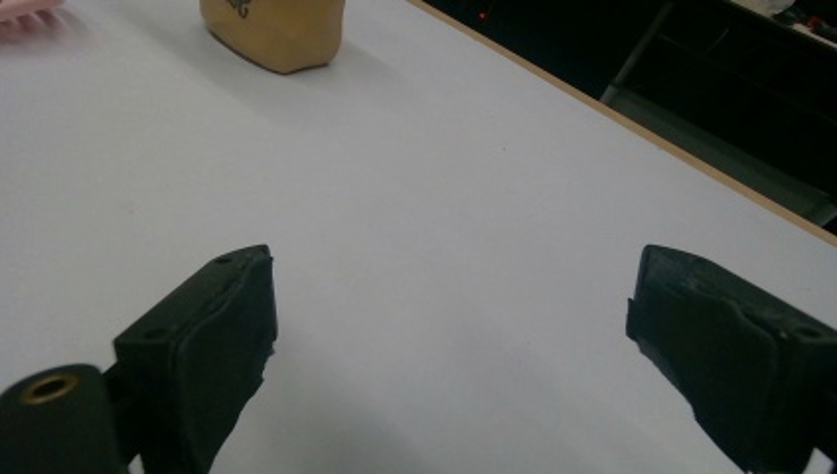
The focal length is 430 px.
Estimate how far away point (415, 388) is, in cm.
13.8
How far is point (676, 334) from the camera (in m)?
0.081
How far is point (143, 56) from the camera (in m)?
0.223
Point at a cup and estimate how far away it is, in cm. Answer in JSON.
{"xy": [275, 34], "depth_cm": 23.3}
